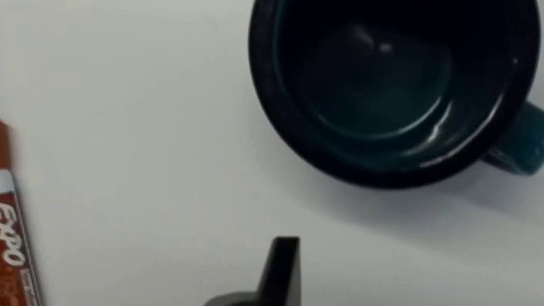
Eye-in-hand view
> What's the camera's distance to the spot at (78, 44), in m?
0.294 m.
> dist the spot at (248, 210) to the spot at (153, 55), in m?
0.089 m.
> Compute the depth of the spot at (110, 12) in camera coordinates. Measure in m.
0.292 m.
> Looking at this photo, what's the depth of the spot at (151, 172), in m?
0.296 m.
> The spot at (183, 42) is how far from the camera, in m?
0.291 m.
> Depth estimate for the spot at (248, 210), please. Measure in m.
0.294 m.
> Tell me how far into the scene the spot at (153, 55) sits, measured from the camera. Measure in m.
0.292 m.
